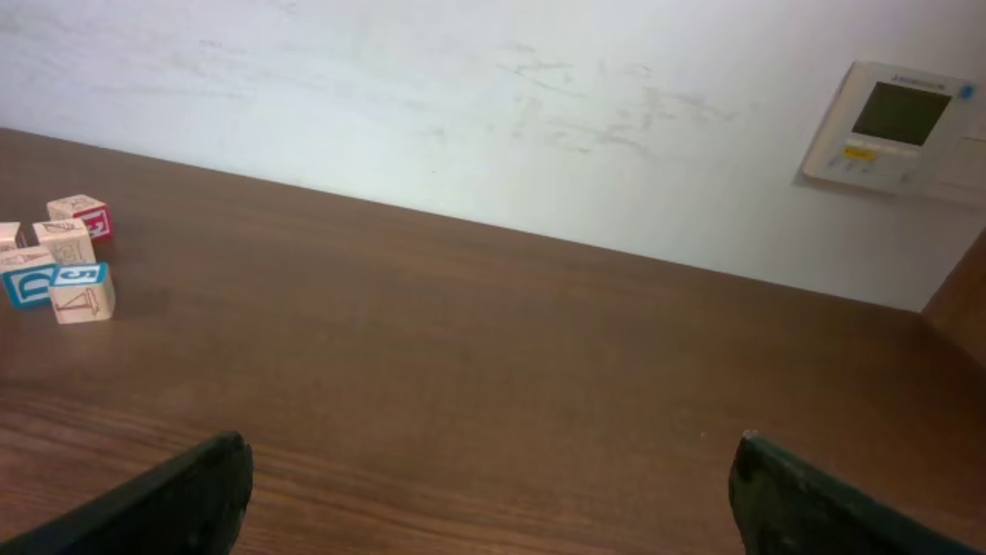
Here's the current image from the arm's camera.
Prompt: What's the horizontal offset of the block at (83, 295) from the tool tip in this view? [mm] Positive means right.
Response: -281

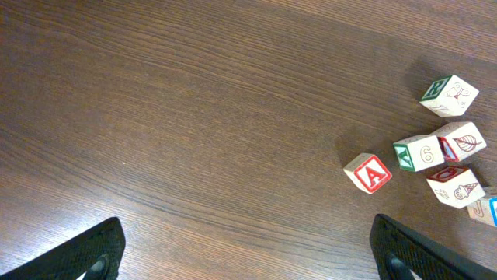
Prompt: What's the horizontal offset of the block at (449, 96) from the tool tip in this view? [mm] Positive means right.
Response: 201

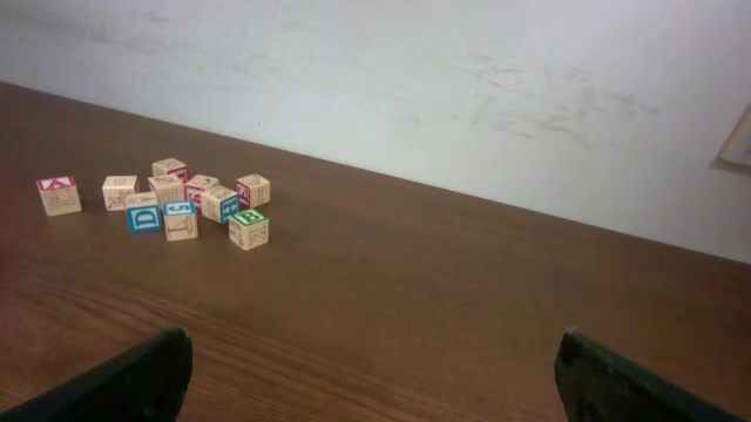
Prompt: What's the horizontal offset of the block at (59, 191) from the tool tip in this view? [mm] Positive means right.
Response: -331

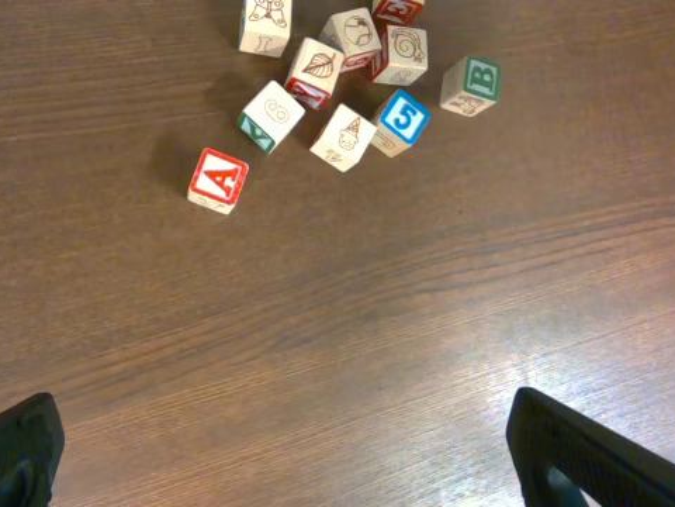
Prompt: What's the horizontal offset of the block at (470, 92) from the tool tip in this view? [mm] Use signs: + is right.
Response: 132

